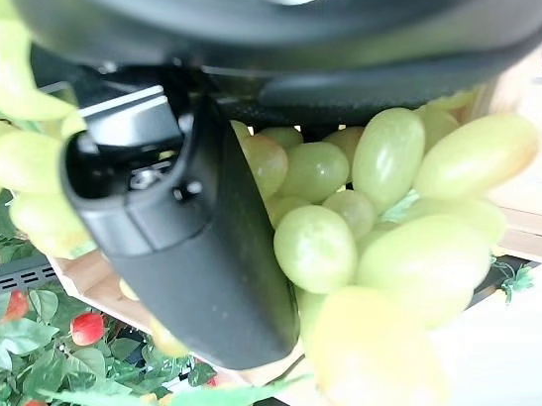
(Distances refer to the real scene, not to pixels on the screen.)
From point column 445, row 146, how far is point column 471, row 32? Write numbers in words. four centimetres
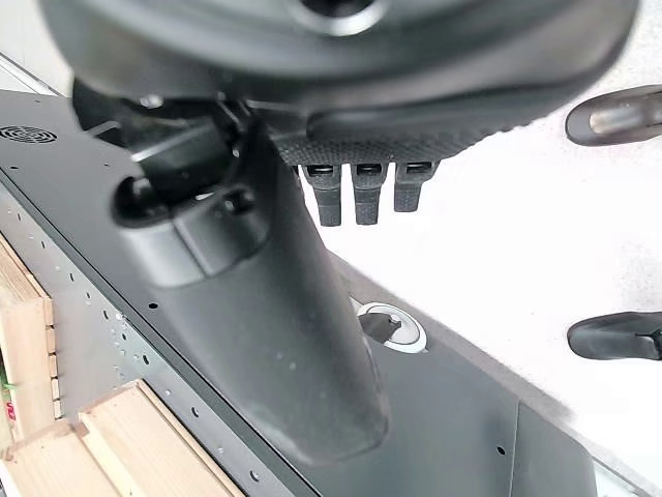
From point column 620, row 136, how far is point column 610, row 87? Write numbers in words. six centimetres
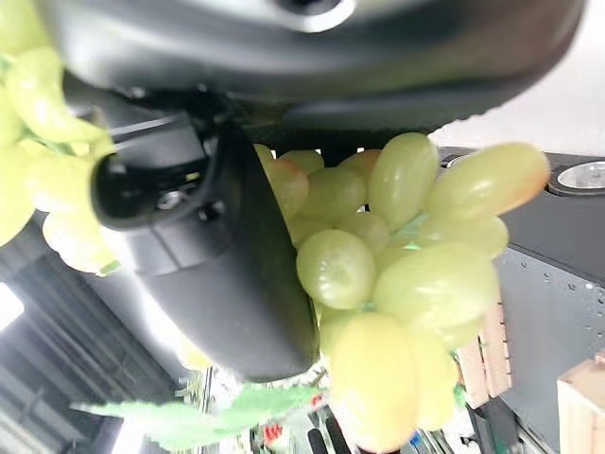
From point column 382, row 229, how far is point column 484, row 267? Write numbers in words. three centimetres
